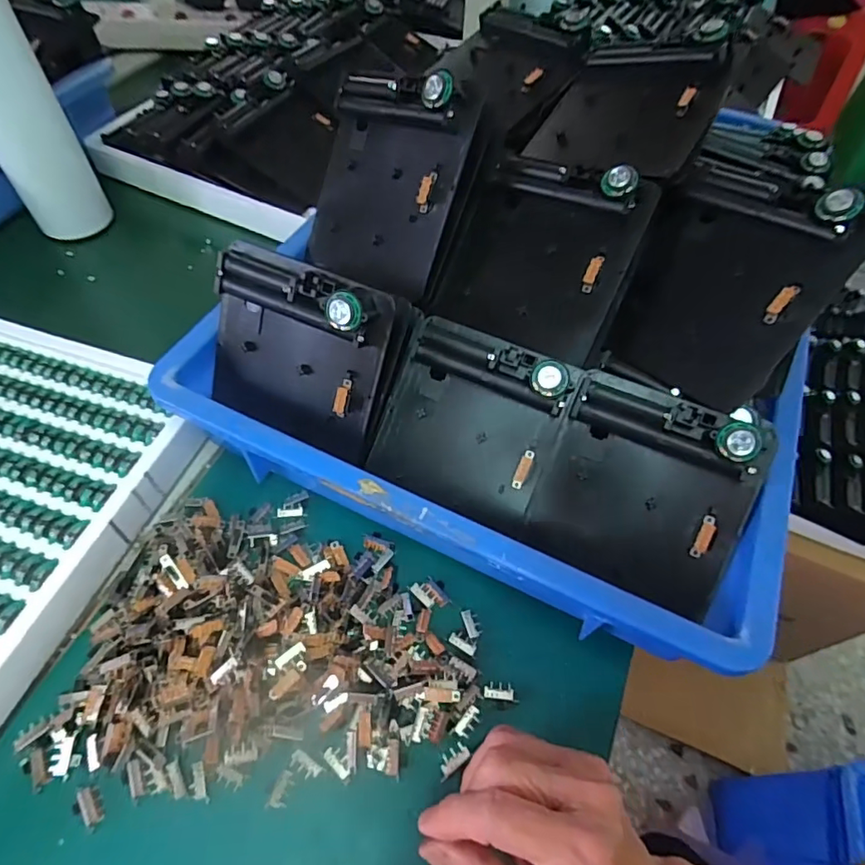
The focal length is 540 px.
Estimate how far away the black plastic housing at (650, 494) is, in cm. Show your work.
Endpoints: (555, 441), (746, 526)
Real span ≈ 11.9 cm
Span in pixels = sqrt((746 - 555)^2 + (526 - 441)^2) = 209 px
Distance = focal length * real span / span in pixels = 540 * 11.9 / 209 = 30.7 cm
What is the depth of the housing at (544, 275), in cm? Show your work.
Endpoints: (648, 181), (578, 367)
Real span ≈ 12.7 cm
Span in pixels = sqrt((648 - 578)^2 + (367 - 181)^2) = 199 px
Distance = focal length * real span / span in pixels = 540 * 12.7 / 199 = 34.5 cm
